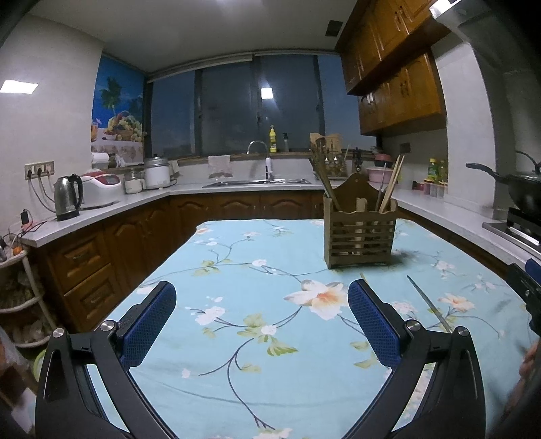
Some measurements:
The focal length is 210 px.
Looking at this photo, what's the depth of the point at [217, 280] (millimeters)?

366 mm

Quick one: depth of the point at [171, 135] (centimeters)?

208.9 cm

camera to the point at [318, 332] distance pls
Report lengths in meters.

0.231 m

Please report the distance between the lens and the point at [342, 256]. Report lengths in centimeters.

38.6 cm

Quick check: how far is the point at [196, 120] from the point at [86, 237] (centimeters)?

176.8 cm

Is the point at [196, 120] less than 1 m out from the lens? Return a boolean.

False

